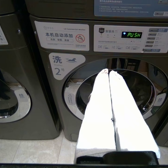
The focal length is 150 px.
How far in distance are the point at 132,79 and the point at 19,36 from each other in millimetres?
509

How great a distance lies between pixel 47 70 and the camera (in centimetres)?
70.5

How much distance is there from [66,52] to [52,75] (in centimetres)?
15.1

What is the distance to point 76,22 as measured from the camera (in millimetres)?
512

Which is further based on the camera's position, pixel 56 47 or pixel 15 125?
pixel 15 125

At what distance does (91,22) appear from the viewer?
19.91 inches

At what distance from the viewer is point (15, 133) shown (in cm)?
117.3

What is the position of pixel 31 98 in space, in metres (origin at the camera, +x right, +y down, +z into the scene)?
(-0.289, 0.081, 0.865)

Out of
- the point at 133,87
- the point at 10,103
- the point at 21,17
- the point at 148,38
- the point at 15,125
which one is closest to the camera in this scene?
the point at 148,38

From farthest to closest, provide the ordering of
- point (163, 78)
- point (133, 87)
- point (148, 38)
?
point (133, 87), point (163, 78), point (148, 38)

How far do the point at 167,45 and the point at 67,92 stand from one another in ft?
1.628

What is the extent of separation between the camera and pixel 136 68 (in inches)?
25.38

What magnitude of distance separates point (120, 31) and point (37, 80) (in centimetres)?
48.0

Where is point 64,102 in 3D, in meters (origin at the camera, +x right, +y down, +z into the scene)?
(-0.105, 0.100, 0.855)

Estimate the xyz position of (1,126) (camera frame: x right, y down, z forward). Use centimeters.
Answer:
(-57.4, 29.9, 110.7)

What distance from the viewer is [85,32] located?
534mm

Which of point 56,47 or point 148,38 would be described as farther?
point 56,47

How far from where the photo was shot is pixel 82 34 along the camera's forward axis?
1.771 ft

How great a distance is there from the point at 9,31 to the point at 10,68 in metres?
0.185

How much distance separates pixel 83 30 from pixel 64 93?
14.66 inches

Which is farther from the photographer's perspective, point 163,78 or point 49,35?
point 163,78

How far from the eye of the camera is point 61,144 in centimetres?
121.6

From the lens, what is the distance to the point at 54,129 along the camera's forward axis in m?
1.154
